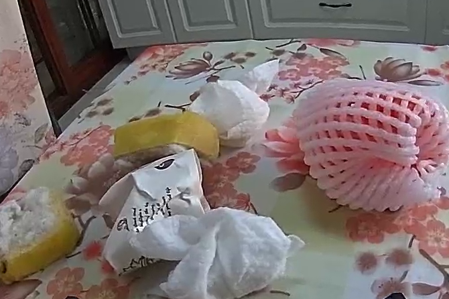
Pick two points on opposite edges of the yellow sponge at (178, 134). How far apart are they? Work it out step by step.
True size ≈ 7.2 cm
Opposite edges: (114, 135), (217, 134)
Size in pixels = sqrt((217 - 114)^2 + (135 - 134)^2) = 103 px
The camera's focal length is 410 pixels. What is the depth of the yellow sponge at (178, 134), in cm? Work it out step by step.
Depth = focal length * true size / size in pixels = 410 * 7.2 / 103 = 28.7 cm
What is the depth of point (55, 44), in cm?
177.1
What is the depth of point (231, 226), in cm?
20.2
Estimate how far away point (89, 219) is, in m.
0.292
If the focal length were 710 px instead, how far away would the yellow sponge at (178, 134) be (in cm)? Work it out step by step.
Depth = focal length * true size / size in pixels = 710 * 7.2 / 103 = 49.6 cm
